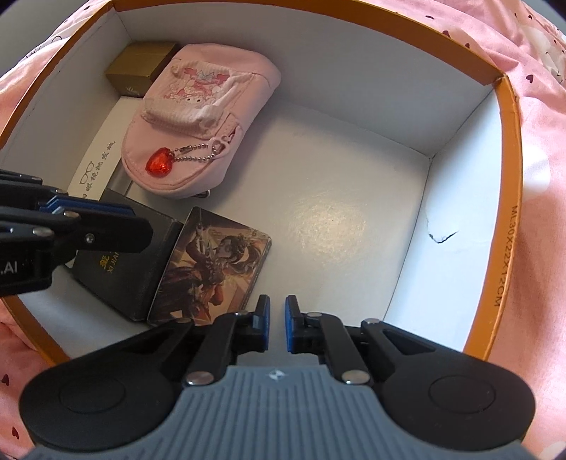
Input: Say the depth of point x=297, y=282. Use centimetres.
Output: 18.4
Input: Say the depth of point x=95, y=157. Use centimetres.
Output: 18.2
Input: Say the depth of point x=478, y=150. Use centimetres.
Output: 11.4
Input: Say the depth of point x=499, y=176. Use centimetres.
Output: 8.9
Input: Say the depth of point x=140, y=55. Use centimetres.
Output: 16.6
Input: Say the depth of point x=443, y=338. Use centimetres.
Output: 9.4
